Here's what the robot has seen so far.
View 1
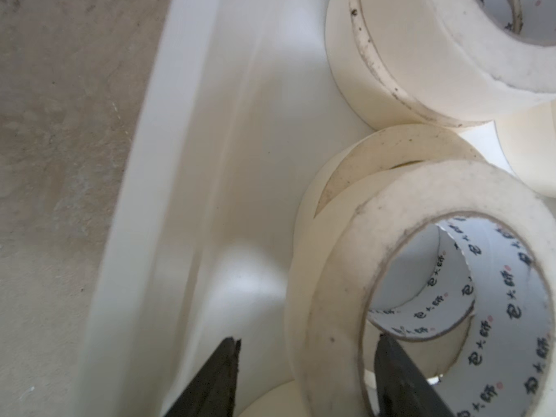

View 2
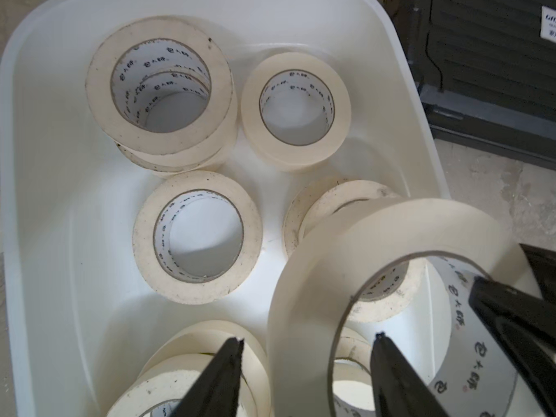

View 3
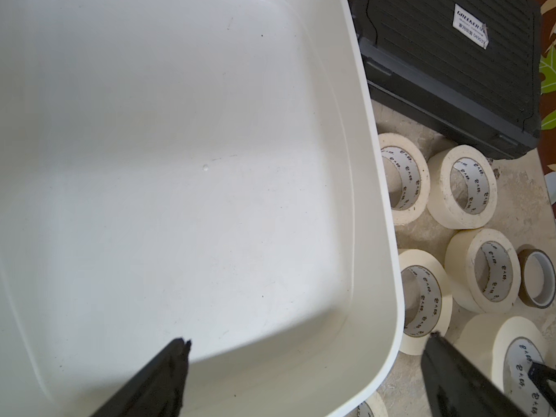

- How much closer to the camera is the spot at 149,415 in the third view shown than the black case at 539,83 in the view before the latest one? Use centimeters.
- 17.7 centimetres
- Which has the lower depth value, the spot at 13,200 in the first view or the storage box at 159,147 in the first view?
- The storage box at 159,147 in the first view
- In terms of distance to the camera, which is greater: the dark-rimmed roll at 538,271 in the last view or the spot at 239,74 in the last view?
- The dark-rimmed roll at 538,271 in the last view
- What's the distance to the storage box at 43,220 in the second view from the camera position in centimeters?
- 23.2 centimetres
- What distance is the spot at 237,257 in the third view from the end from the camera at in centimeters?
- 14.8 centimetres
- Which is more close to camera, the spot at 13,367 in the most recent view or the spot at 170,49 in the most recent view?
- The spot at 13,367 in the most recent view
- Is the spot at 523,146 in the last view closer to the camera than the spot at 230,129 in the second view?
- No
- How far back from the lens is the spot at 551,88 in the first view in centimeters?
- 9.4 centimetres
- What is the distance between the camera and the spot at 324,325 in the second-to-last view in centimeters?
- 9.2 centimetres
